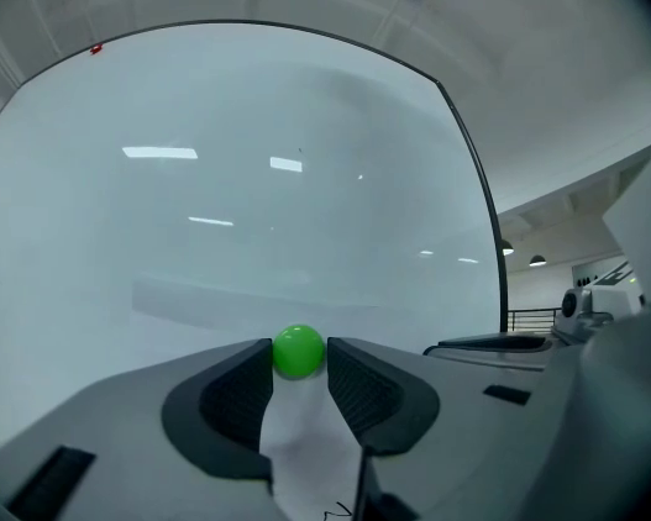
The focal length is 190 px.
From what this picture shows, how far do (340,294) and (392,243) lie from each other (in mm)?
56

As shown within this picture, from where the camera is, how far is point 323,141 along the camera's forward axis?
0.135m

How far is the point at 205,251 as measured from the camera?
97 mm

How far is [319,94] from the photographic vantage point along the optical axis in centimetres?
14.6

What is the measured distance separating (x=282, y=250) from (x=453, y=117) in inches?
13.78

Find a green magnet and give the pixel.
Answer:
[298, 348]

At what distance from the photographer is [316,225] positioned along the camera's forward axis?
0.121 metres

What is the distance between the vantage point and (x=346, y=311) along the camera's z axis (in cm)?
11.7

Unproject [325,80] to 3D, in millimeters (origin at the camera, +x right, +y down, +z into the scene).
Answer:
(5, -197, 153)

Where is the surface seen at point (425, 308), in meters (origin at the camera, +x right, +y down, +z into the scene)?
(0.078, 0.038, 0.137)

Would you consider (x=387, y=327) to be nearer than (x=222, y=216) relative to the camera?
No

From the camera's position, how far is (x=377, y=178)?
0.473ft

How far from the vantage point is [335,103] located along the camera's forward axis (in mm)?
149

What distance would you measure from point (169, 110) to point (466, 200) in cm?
31.1

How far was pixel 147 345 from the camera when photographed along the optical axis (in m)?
0.077

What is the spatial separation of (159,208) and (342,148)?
144 millimetres

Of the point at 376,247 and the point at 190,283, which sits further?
the point at 376,247
